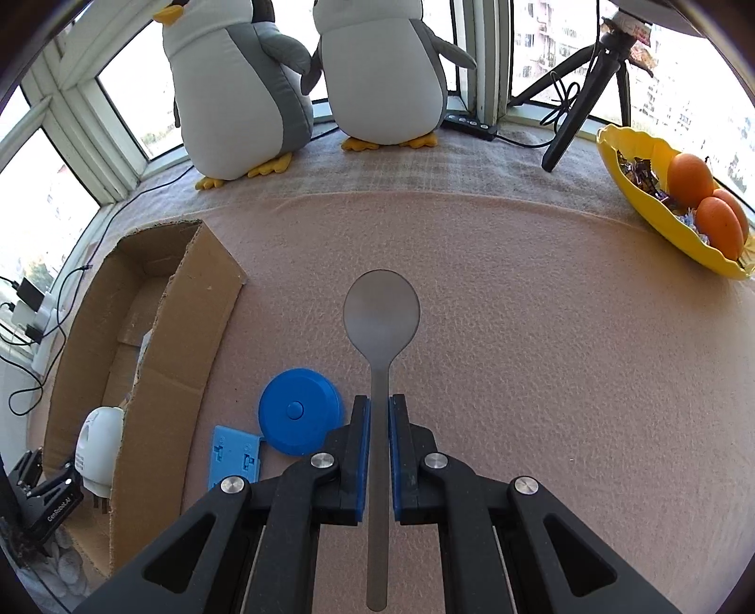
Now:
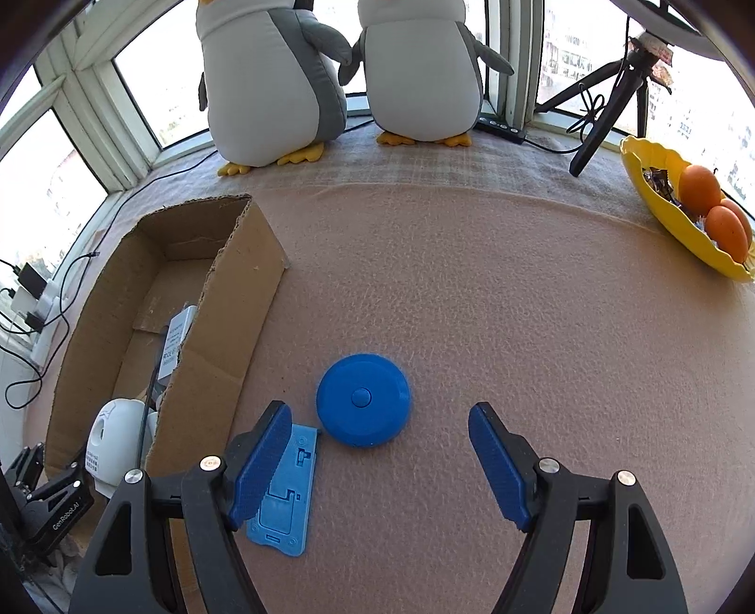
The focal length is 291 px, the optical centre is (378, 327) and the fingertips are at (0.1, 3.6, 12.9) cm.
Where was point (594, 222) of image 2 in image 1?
[564, 220]
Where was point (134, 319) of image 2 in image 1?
[118, 333]
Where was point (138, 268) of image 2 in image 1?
[119, 286]
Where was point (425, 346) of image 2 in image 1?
[362, 361]
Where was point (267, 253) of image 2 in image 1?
[220, 273]
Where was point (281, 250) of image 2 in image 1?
[237, 267]
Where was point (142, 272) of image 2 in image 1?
[124, 289]
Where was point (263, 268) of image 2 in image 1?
[216, 287]
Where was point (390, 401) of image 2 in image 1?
[320, 414]
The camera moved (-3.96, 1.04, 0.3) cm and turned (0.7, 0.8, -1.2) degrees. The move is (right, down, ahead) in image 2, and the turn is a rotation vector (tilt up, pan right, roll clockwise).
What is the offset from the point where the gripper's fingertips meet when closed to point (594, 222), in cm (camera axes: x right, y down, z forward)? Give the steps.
Same point in image 1: (564, 220)
Lens distortion: too large to triangulate
Depth by eye ≈ 19.3 cm
Right of the camera ≈ 19.2 cm
Down from the camera ≈ -9.3 cm
From the fingertips = (right, down, depth) - fingertips = (19.2, -9.3, 19.3) - (0.1, 3.6, 12.9) = (19.1, -12.9, 6.4) cm
Between the fingers? no
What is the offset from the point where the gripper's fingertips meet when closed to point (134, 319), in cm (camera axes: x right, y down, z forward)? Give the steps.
Same point in image 1: (118, 333)
Lens distortion: too large to triangulate
Depth by eye ≈ 20.6 cm
Right of the camera ≈ -23.3 cm
Down from the camera ≈ -0.7 cm
From the fingertips = (right, down, depth) - fingertips = (-23.3, -0.7, 20.6) - (0.1, 3.6, 12.9) = (-23.4, -4.3, 7.7) cm
Between the fingers? no
